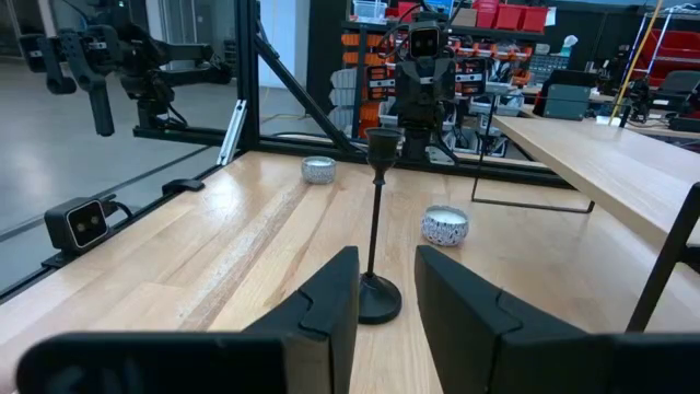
Guess how far the spot at (x=205, y=162) is from the lens. In inches, please. Answer in JSON.

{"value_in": 30.2}

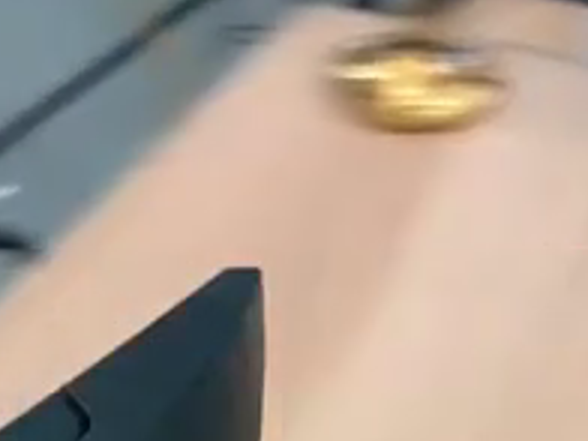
Guess how far the spot at (x=235, y=175) is from the lens. In inches, please. Answer in JSON.

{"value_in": 13.9}

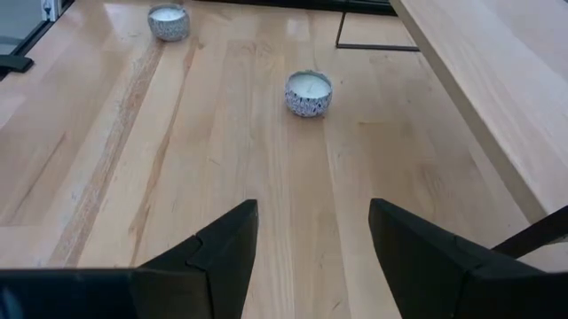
Guess how far the spot at (x=152, y=96) is from the lens. In inches, please. Answer in JSON.

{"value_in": 14.9}

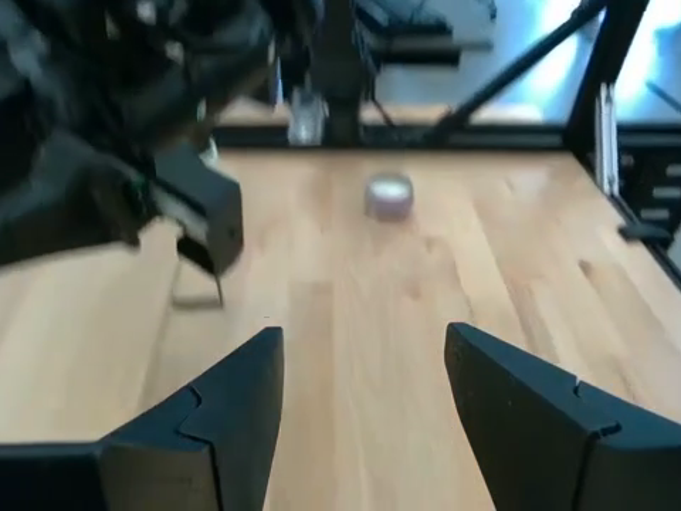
Guess how far the spot at (x=258, y=182) is from the lens. In inches, please. Answer in JSON.

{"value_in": 25.7}

